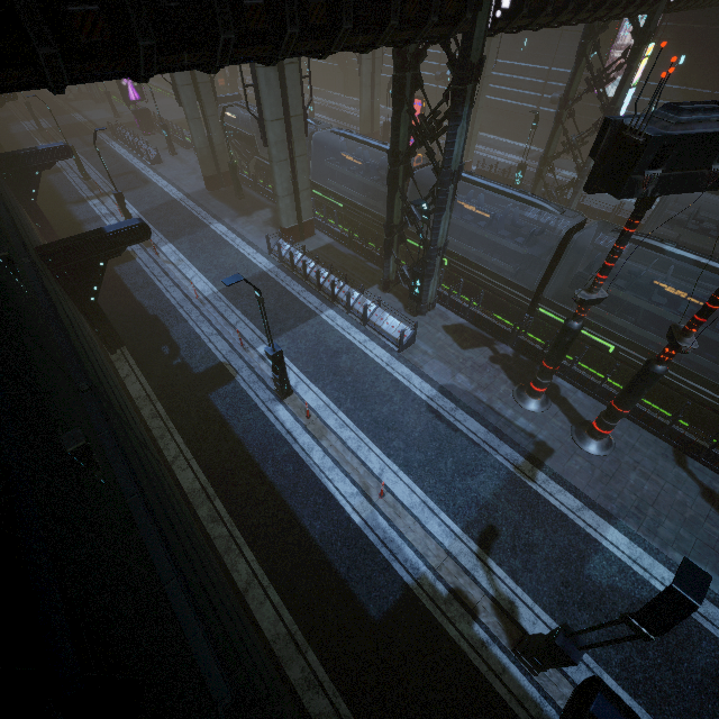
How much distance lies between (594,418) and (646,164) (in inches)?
365

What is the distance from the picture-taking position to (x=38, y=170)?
19.8 metres

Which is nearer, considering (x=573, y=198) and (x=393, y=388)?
(x=393, y=388)

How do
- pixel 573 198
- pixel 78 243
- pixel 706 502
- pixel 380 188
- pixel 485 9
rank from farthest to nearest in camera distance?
pixel 573 198
pixel 380 188
pixel 78 243
pixel 706 502
pixel 485 9

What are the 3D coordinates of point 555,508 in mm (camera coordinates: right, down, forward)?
(6139, 4661, 11258)

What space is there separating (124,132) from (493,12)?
38976mm

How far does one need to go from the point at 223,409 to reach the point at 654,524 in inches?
583

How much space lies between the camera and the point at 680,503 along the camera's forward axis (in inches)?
447

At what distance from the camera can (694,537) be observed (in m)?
10.7

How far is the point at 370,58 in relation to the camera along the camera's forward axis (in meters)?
29.8

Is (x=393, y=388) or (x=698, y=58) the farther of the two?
(x=698, y=58)

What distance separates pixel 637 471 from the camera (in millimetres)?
12102

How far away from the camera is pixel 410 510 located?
36.8ft

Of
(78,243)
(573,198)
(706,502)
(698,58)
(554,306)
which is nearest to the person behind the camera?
(706,502)

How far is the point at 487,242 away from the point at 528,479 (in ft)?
40.8

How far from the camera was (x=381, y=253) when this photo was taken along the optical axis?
1975 centimetres

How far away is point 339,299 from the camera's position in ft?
59.4

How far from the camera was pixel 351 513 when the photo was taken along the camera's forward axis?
11125mm

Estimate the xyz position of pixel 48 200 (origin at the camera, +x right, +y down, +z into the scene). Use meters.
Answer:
(-22.76, -11.65, 26.34)

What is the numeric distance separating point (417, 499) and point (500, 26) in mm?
14470

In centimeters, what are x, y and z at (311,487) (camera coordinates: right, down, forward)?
(-155, 415, 1170)

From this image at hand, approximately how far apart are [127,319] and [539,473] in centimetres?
1891

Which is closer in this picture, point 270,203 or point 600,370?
point 600,370
